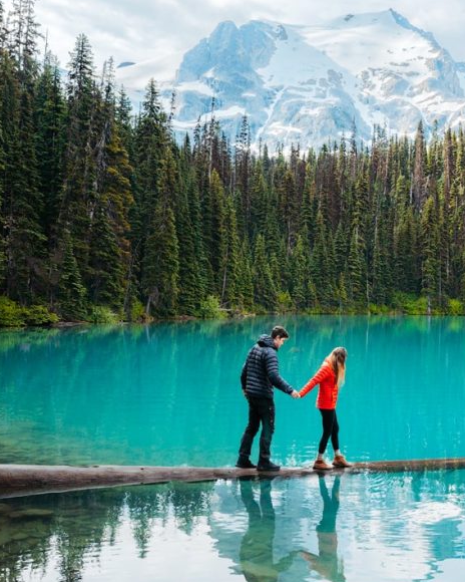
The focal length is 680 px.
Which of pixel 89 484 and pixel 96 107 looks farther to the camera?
pixel 96 107

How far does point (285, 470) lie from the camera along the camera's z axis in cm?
1169

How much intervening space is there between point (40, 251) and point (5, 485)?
147 ft

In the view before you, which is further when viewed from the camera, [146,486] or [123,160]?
[123,160]

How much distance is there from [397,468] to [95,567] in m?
6.12

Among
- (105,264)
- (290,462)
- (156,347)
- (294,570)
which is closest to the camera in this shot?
(294,570)

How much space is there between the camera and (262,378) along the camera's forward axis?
37.9ft

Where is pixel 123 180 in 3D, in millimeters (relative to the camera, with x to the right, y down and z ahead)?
(-9323, -9581, 60004)

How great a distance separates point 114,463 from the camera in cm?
1410

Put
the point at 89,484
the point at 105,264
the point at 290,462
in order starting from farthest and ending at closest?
the point at 105,264 → the point at 290,462 → the point at 89,484

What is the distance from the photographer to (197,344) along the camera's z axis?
145 ft

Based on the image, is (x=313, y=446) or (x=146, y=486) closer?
(x=146, y=486)

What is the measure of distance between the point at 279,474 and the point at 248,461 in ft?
2.29

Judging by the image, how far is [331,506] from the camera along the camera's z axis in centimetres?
1069

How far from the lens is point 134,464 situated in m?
14.1

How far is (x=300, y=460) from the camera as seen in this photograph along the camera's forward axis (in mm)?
14537

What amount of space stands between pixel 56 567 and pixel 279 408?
46.2 ft

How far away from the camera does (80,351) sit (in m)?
36.9

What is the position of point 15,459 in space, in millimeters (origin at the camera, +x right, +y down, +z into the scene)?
(-4336, 3379, 14171)

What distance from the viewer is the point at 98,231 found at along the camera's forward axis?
189 ft

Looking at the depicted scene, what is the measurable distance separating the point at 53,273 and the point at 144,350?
17122 mm

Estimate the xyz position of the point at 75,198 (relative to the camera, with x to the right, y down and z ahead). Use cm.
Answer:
(-1262, -751, 5658)

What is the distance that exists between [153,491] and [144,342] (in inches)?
1315
